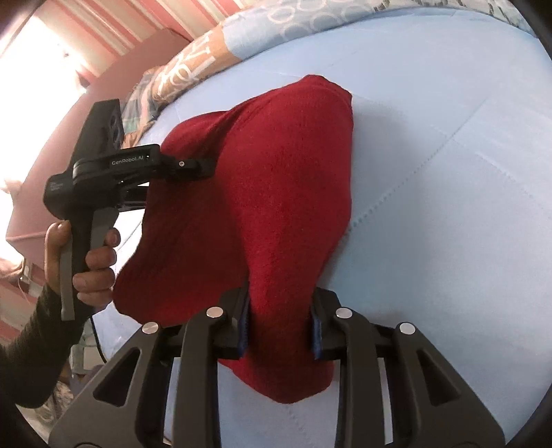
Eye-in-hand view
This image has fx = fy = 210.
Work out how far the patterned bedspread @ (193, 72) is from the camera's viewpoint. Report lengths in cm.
About 67.4cm from the camera.
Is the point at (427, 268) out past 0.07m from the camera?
yes
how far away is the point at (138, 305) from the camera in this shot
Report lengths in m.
Maybe 0.153m.
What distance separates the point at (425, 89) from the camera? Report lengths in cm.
Somewhere near 17.6cm.
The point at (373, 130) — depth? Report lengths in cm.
About 19.0cm.
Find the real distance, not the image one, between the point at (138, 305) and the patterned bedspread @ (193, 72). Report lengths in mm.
~886mm
